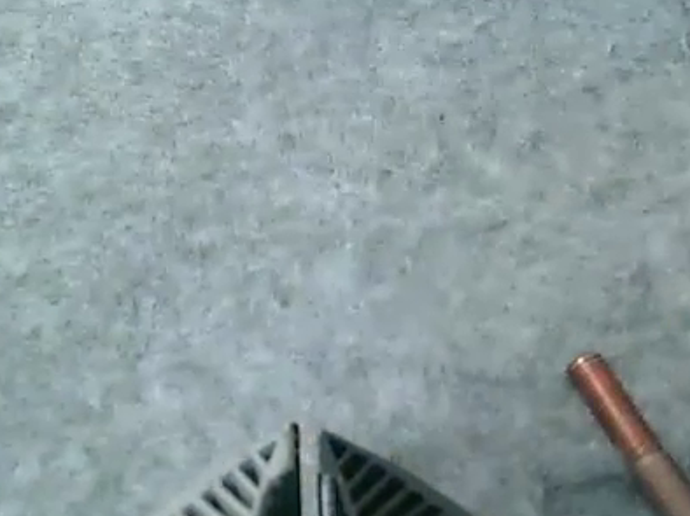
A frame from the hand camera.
Q: How far back from the lens is the spot at column 361, row 443 in mm? Roughly is fine. Don't use digits.
A: One hundred eighty millimetres
Q: depth from camera for the bolt @ column 680, row 511
I need it in mm. Roughly is fine. Don't use digits.
A: One hundred sixty-one millimetres
Q: please estimate depth for the spot at column 30, row 387
I need it in mm. Roughly is fine. Don't use digits.
A: One hundred eighty-seven millimetres
